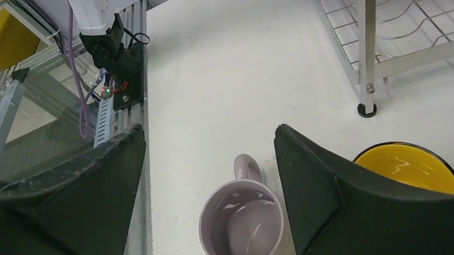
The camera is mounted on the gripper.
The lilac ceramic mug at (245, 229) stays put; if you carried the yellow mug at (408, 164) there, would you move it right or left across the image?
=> left
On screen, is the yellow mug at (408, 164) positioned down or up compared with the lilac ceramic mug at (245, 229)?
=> up
